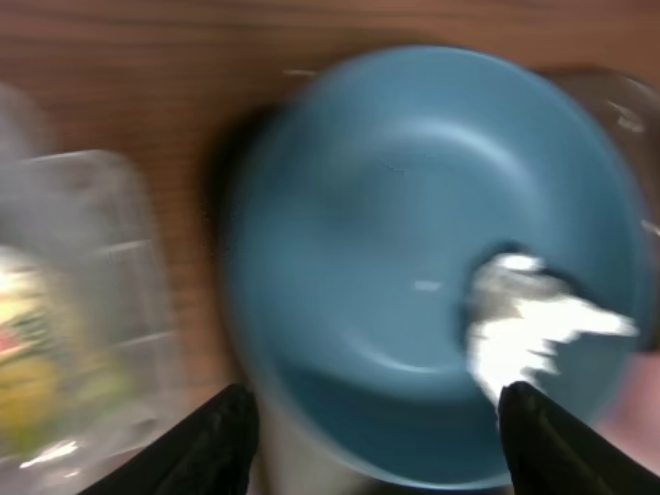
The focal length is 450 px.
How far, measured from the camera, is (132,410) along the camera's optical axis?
216mm

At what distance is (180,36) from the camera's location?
24.7cm

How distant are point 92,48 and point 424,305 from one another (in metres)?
0.218

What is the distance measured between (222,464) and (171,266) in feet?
0.539

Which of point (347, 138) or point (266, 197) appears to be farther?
point (347, 138)

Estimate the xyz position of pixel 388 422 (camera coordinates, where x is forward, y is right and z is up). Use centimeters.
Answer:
(21.2, 2.8, -8.4)

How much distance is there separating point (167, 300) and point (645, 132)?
31.4 centimetres

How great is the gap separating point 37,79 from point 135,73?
0.045 metres

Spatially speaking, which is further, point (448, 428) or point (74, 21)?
point (74, 21)

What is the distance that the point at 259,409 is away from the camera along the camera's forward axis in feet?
0.737

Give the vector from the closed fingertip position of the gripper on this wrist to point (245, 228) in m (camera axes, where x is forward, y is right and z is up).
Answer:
(0.104, -0.045, 0.042)

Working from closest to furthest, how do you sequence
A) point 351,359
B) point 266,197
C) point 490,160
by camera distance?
point 266,197 → point 351,359 → point 490,160

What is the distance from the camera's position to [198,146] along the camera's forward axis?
24.0cm

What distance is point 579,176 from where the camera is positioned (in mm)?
232

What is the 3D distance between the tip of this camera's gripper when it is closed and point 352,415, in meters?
0.120

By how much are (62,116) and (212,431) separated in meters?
0.217

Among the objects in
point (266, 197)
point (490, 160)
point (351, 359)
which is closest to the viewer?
point (266, 197)

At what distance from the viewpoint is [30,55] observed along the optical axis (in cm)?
23.6

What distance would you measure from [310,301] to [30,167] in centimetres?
14.7

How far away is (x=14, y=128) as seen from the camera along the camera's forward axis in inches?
9.03

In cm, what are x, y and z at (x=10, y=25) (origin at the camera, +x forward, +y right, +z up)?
(23.6, -15.7, 11.0)

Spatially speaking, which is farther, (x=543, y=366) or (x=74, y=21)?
(x=74, y=21)

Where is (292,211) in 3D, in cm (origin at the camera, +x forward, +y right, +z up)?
(22.7, -1.8, 1.8)

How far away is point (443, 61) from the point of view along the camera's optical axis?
0.214m

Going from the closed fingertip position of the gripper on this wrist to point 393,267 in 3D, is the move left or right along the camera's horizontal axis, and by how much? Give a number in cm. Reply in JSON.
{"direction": "right", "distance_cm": 2.6}

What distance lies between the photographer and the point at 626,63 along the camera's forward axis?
0.286 meters

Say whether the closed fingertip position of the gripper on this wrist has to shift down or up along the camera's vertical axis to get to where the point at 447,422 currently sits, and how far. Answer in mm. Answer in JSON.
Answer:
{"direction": "down", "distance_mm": 54}
